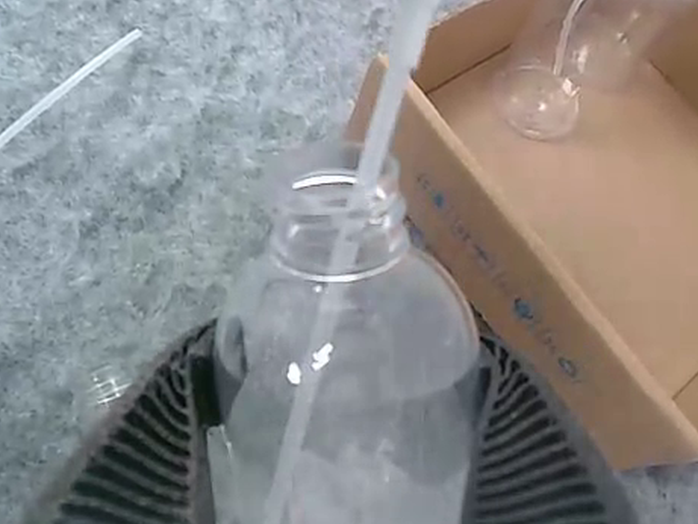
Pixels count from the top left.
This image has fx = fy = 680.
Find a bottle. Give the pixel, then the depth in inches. column 336, row 258, 4.5 inches
